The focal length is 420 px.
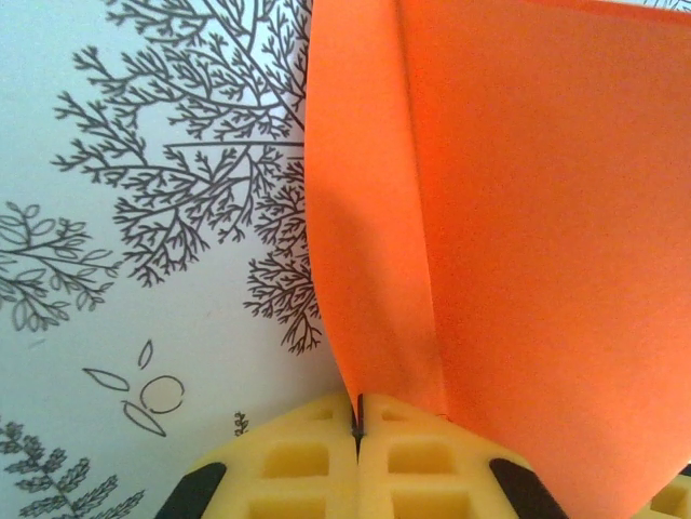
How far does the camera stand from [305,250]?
0.083 metres

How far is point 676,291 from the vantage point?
7.0 cm

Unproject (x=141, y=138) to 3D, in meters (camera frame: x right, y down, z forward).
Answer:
(-0.032, -0.019, 0.064)

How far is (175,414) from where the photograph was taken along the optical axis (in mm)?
77

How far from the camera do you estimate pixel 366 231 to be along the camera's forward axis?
0.084 m

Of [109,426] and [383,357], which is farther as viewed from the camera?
[383,357]

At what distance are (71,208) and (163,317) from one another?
0.87 inches

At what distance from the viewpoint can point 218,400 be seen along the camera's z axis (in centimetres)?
8.0

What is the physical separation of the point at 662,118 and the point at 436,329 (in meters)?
0.058

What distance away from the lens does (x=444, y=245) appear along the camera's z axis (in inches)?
3.56

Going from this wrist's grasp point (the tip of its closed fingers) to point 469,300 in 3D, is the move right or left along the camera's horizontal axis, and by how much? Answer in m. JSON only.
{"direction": "right", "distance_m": 0.024}

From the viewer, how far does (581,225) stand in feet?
0.242

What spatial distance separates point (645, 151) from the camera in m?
0.065

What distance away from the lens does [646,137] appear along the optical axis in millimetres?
64

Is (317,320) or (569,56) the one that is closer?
(569,56)

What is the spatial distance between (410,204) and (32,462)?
8.0 centimetres

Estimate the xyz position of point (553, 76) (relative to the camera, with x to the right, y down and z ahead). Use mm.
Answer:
(33, -30, 68)

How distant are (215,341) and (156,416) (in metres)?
0.017

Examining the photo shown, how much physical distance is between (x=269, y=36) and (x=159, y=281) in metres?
0.045

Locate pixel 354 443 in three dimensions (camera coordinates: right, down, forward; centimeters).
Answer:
(0.1, 3.0, 6.8)

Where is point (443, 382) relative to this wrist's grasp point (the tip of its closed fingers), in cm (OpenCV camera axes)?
(2.1, -0.4, 0.9)

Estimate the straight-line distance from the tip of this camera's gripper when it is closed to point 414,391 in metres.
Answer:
0.015

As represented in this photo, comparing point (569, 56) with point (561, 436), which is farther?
point (561, 436)
